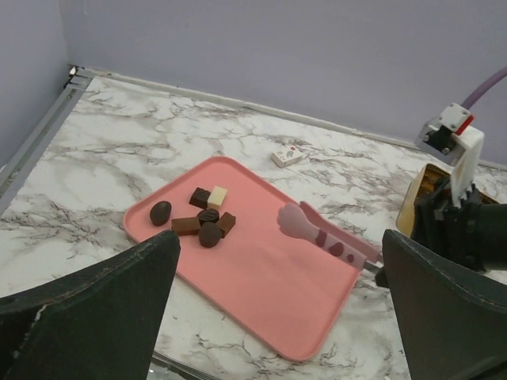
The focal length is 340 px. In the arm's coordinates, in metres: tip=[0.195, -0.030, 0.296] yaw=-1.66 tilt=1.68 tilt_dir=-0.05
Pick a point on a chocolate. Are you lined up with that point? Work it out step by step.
Chocolate: at (210, 233)
Going straight down, the gripper lands: below the picture
Error right in the picture: about -0.028 m
Error up in the picture: about 0.204 m
Picture right, in the arm's axes = (cos(yaw), sin(yaw)) = (cos(-1.66), sin(-1.66)) = (-0.089, -0.996)
Picture up, in the arm's axes = (-sin(yaw), cos(yaw)) = (0.996, -0.089)
Move = error right * picture right + error up * picture up = -0.028 * (-0.089, -0.996) + 0.204 * (0.996, -0.089) = (0.206, 0.010) m
New position = tip + move = (0.195, -0.030) + (0.206, 0.010) = (0.401, -0.020) m
Distance to move = sqrt(0.206^2 + 0.010^2) = 0.206 m
Lined up (within 0.02 m)? 0.206 >= 0.02, so no
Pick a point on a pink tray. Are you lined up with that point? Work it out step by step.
Pink tray: at (266, 275)
Going straight down, the gripper lands: below the picture
Error right in the picture: about 0.057 m
Error up in the picture: about 0.171 m
Picture right, in the arm's axes = (cos(yaw), sin(yaw)) = (cos(-1.66), sin(-1.66)) = (-0.089, -0.996)
Picture up, in the arm's axes = (-sin(yaw), cos(yaw)) = (0.996, -0.089)
Move = error right * picture right + error up * picture up = 0.057 * (-0.089, -0.996) + 0.171 * (0.996, -0.089) = (0.165, -0.072) m
New position = tip + move = (0.195, -0.030) + (0.165, -0.072) = (0.360, -0.102) m
Distance to move = sqrt(0.165^2 + (-0.072)^2) = 0.180 m
Lined up (within 0.02 m)? 0.180 >= 0.02, so no
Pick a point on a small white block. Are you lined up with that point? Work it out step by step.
Small white block: at (215, 201)
Going straight down, the gripper lands: below the picture
Error right in the picture: about -0.032 m
Error up in the picture: about 0.268 m
Picture right, in the arm's axes = (cos(yaw), sin(yaw)) = (cos(-1.66), sin(-1.66)) = (-0.089, -0.996)
Picture up, in the arm's axes = (-sin(yaw), cos(yaw)) = (0.996, -0.089)
Move = error right * picture right + error up * picture up = -0.032 * (-0.089, -0.996) + 0.268 * (0.996, -0.089) = (0.270, 0.008) m
New position = tip + move = (0.195, -0.030) + (0.270, 0.008) = (0.465, -0.022) m
Distance to move = sqrt(0.270^2 + 0.008^2) = 0.270 m
Lined up (within 0.02 m)? 0.270 >= 0.02, so no
